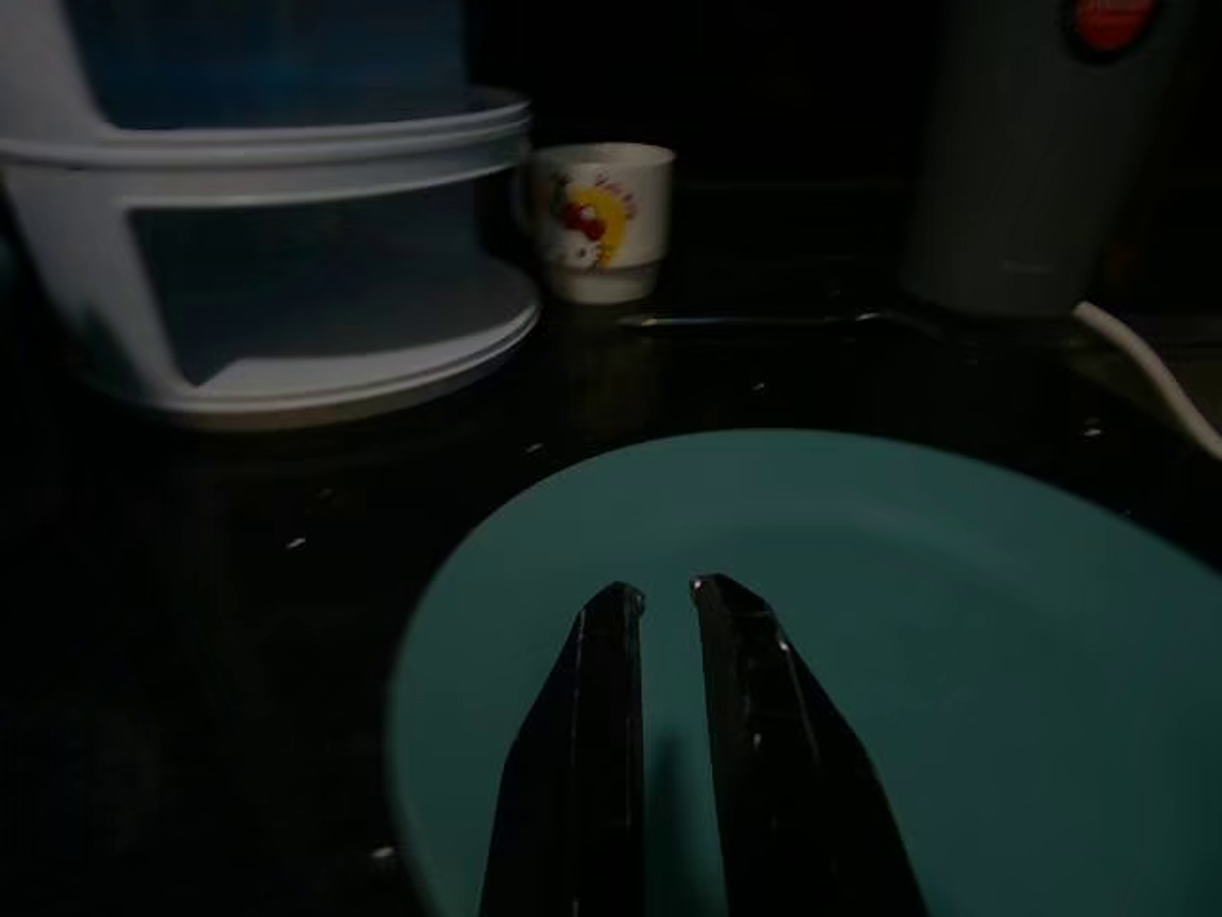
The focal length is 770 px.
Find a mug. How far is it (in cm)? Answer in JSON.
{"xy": [600, 195], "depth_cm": 43.2}
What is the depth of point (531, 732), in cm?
7.9
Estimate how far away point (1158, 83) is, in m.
0.390
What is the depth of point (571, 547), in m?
0.241
